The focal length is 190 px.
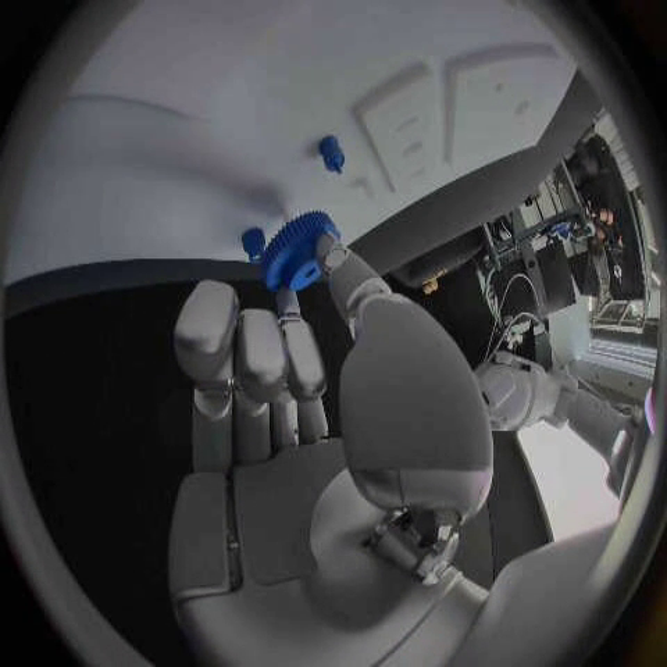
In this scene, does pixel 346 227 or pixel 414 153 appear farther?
pixel 346 227

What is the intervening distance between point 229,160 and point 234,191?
0.024m

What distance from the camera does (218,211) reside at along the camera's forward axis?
4.57 inches

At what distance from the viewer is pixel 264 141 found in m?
0.083

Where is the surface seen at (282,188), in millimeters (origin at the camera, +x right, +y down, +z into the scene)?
(-35, -89, 125)

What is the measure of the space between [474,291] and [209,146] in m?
3.220

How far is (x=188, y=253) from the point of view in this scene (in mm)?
138

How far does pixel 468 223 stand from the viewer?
38.0cm

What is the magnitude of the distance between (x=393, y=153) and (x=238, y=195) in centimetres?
12.1

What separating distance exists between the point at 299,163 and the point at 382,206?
0.131 meters

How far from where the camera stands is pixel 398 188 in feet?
0.533

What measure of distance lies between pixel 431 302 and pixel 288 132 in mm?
3055

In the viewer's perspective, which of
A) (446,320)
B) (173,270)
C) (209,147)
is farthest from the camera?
(446,320)

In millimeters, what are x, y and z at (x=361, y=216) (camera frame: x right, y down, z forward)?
(41, -115, 210)

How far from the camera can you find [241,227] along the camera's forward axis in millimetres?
145

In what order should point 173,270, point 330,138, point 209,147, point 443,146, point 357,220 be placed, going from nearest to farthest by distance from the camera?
point 209,147, point 330,138, point 443,146, point 173,270, point 357,220

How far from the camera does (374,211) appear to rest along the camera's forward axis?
8.30 inches

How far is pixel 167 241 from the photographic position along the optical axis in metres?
0.110

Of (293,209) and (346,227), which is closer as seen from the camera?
(293,209)

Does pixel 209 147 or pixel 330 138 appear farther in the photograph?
pixel 330 138

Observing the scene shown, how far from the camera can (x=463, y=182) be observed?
7.48 inches

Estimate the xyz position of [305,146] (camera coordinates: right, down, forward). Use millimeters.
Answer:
(-15, -96, 97)

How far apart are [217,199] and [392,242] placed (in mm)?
343
